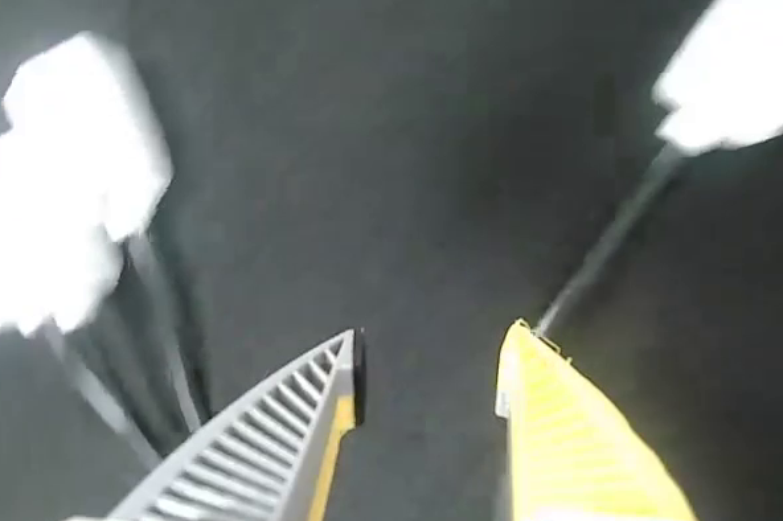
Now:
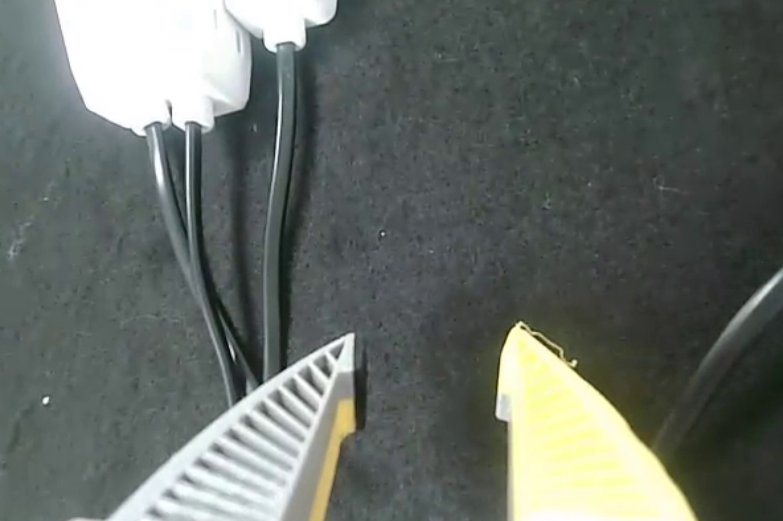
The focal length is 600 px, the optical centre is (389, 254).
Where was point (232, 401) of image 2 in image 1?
hidden
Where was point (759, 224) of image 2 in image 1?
[535, 295]
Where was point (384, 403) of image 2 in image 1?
hidden
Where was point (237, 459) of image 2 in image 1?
on the gripper
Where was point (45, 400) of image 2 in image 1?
out of view
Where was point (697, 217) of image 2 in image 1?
[492, 299]
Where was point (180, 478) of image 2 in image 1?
on the gripper
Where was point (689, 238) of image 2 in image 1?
[491, 316]
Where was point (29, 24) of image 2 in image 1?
out of view
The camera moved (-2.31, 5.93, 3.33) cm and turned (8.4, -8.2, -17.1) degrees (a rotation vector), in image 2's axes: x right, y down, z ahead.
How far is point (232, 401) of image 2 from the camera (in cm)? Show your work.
In image 1: hidden, so can't triangulate
Depth ≈ 16.3 cm
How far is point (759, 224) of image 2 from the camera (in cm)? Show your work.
In image 1: (535, 295)
Lens distortion: small
Without the rotation = (535, 295) rotated by (-8.4, 8.2, 17.1) degrees = (600, 446)
Disparity in y = 446 - 224 = 222 px
Pixels from centre = 446 - 254 = 192 px
Depth = (focal length * move down - pixels from centre * move ahead) / disparity = (600 * 5.93 - 192 * 3.33) / 222 = (3558 - 639.36) / 222 = 2918.64 / 222 = 13.1 cm
